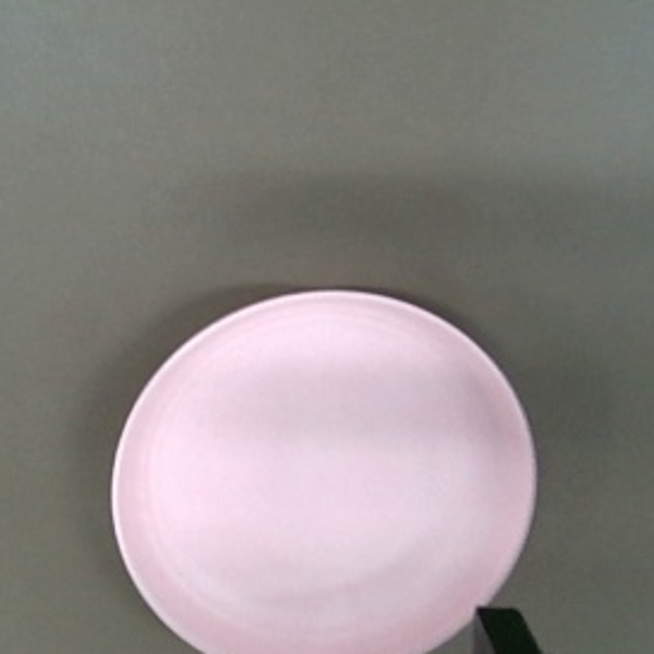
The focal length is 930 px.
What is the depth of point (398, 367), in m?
0.445
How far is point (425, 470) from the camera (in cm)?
45.8
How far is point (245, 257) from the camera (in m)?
0.435
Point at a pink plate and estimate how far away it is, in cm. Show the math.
Location: (324, 461)
Endpoints: (113, 485), (533, 485)
Span in pixels = 533 - 113 = 420 px
Physical span ≈ 20.1 cm
Distance = focal length * physical span / span in pixels = 930 * 20.1 / 420 = 44.5 cm
